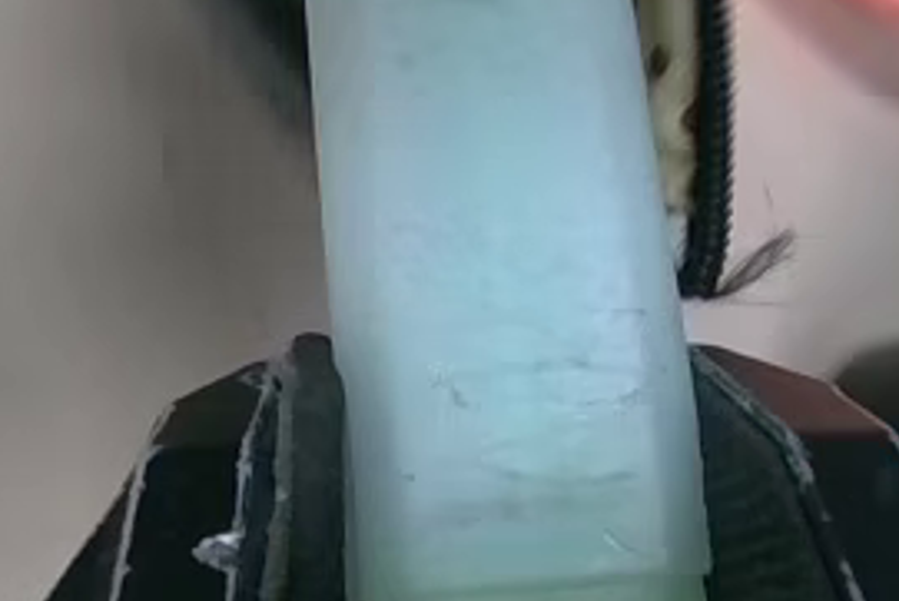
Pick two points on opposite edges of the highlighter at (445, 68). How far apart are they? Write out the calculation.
Real size ≈ 2.4 cm
Opposite edges: (313, 79), (640, 52)
Size in pixels = √((640 − 313)² + (79 − 52)²) = 328 px
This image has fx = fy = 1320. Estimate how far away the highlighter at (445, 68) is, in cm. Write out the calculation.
Distance = focal length × real size / size in pixels = 1320 × 2.4 / 328 = 9.7 cm
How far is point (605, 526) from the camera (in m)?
0.083
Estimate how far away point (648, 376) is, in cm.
8.6
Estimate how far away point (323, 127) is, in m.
0.097
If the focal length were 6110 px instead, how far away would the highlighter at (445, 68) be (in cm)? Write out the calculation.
Distance = focal length × real size / size in pixels = 6110 × 2.4 / 328 = 44.7 cm
